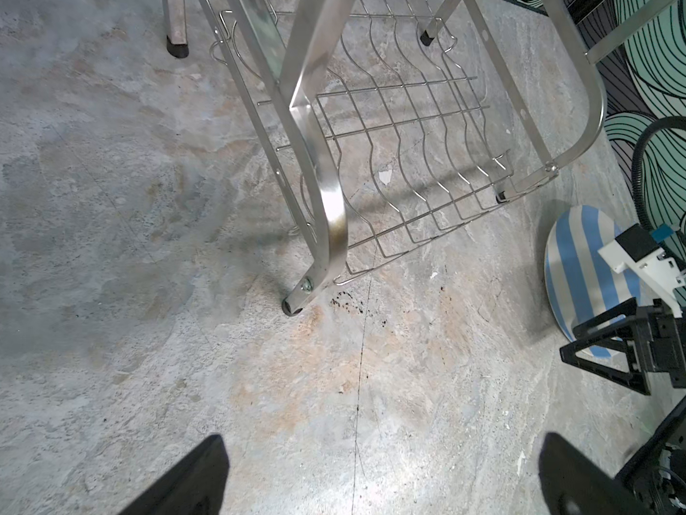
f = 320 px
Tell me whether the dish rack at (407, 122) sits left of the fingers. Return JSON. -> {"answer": false}
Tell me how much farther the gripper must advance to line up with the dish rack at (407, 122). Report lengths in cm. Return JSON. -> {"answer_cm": 35.1}
